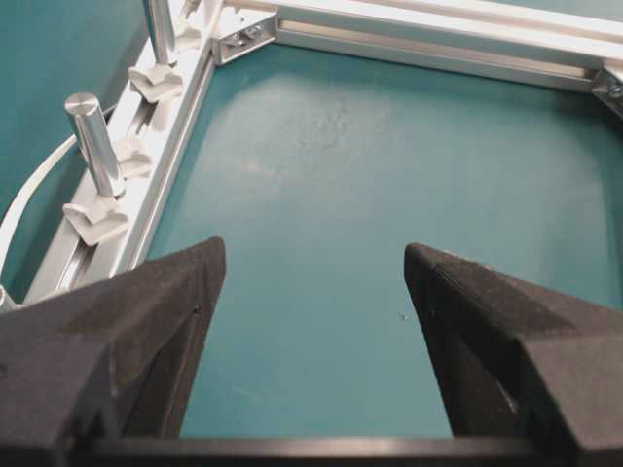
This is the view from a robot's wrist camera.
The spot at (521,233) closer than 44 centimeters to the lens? yes
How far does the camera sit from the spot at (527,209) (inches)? 12.2 inches
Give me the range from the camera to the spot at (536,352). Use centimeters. 9.0 centimeters
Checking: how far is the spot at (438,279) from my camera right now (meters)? 0.131 meters
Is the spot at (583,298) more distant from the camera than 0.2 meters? yes
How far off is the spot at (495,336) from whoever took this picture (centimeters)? 9.9 centimeters
